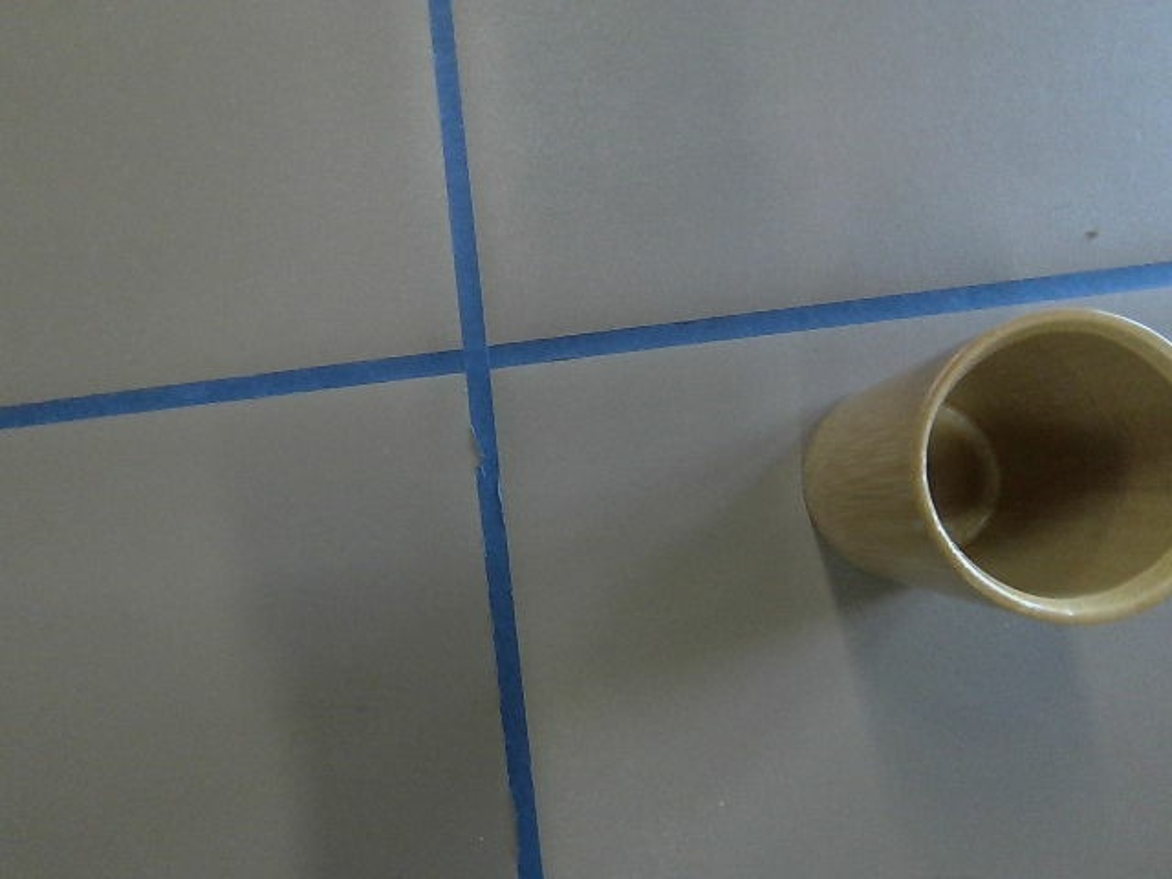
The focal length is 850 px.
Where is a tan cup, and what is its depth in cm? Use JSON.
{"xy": [1028, 467], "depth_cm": 32.0}
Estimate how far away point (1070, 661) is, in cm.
34.4
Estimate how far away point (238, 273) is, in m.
0.364
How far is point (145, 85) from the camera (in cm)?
37.0
